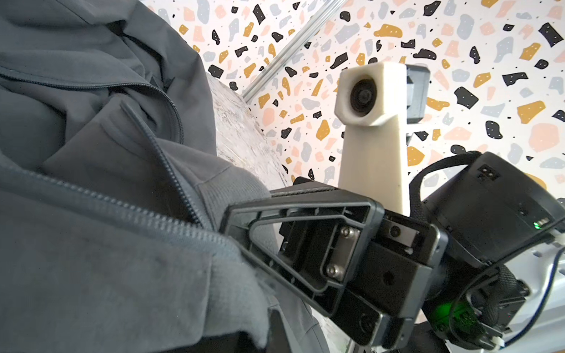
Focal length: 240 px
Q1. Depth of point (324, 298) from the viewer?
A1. 13.2cm

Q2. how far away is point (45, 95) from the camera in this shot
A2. 18.2cm

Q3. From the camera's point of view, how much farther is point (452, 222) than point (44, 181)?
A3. 12.5cm

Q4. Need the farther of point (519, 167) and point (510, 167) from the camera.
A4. Point (519, 167)

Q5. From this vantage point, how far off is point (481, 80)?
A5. 68.3cm

